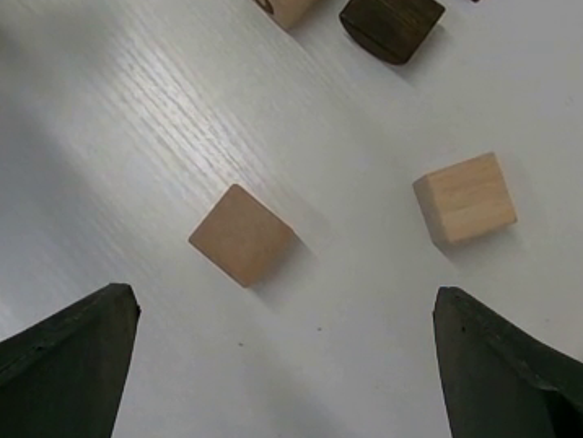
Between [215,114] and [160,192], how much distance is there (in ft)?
0.14

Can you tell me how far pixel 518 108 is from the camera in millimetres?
281

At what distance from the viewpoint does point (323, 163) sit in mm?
281

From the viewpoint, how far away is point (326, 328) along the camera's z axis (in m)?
0.28

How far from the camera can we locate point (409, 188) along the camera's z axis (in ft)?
0.92

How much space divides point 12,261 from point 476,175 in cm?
20.1

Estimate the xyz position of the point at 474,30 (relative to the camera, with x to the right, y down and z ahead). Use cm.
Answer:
(8.2, -8.4, 28.3)

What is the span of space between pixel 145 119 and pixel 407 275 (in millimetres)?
134

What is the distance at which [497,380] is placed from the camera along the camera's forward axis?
0.10m

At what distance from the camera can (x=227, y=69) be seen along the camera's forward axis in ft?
0.93

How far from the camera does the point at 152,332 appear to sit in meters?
0.28

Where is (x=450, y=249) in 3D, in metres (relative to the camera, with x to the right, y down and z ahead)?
(0.069, 0.014, 0.278)

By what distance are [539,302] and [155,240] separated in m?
0.17

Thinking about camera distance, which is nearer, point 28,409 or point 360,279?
point 28,409

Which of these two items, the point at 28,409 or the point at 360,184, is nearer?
the point at 28,409

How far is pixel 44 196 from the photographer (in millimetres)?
283

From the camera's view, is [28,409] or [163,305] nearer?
[28,409]

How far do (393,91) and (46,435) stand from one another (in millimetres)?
218

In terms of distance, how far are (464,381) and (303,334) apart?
0.16 m

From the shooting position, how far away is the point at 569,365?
9.4cm

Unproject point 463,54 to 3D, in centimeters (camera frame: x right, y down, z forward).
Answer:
(7.7, -7.3, 28.2)
